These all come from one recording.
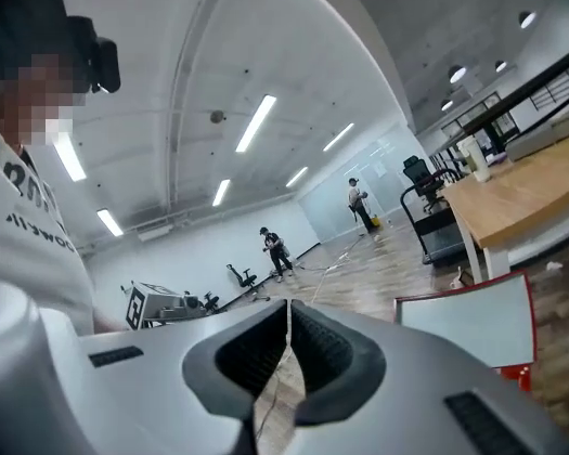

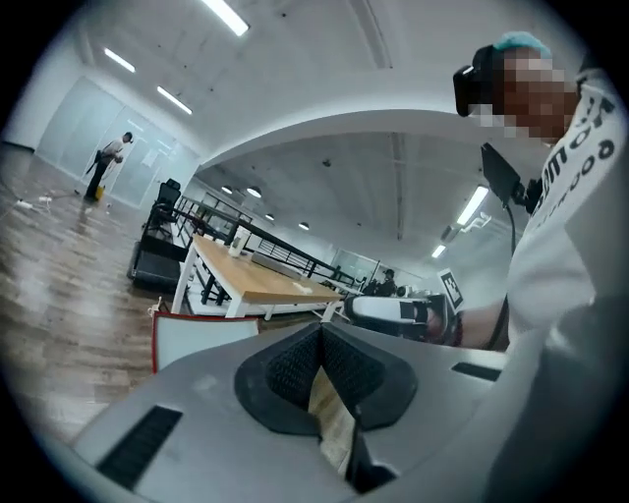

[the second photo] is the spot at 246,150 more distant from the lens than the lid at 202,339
yes

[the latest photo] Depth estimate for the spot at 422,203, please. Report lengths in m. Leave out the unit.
3.27

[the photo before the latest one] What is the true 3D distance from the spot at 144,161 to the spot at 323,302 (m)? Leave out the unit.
3.92

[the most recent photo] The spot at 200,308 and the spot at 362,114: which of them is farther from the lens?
spot at 200,308

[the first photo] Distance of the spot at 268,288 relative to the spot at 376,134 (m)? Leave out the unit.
5.82

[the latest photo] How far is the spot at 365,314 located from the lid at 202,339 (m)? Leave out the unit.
0.48

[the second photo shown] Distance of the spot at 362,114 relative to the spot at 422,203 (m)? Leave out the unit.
3.30

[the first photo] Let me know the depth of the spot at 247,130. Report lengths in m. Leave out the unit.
2.43

